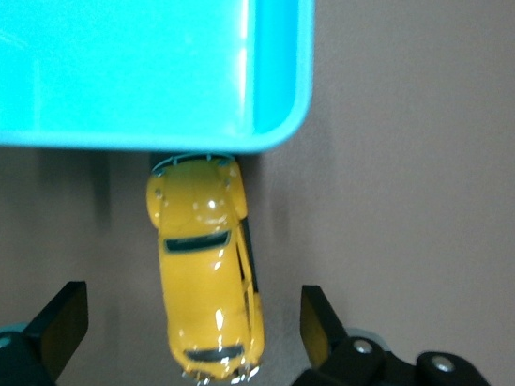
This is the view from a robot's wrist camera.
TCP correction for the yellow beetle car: left: 0.000 m, up: 0.051 m
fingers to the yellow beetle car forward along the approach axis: 0.006 m
